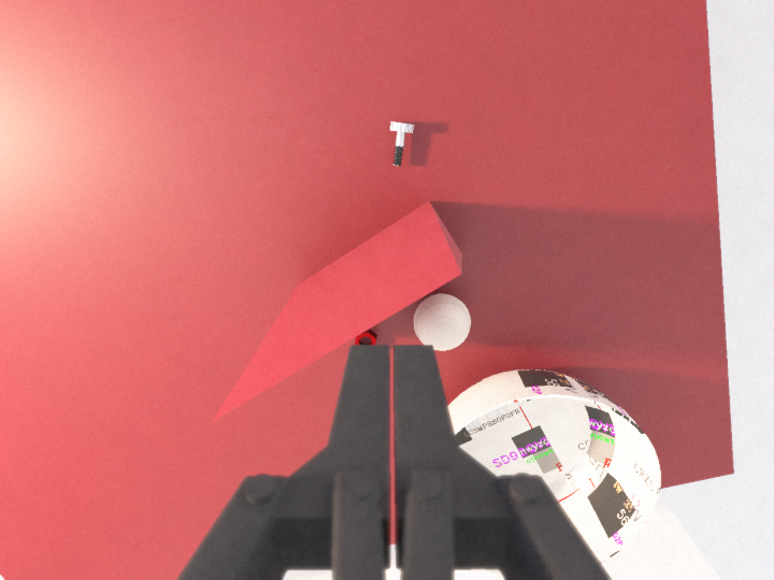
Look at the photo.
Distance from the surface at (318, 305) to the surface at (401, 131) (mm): 155
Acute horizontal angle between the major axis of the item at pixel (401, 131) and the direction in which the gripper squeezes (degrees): 82
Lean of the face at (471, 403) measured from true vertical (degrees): 5
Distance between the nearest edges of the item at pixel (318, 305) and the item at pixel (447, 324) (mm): 17
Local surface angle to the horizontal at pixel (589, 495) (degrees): 66
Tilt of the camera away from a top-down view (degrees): 20
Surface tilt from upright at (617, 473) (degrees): 19
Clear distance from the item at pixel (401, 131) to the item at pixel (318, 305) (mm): 38
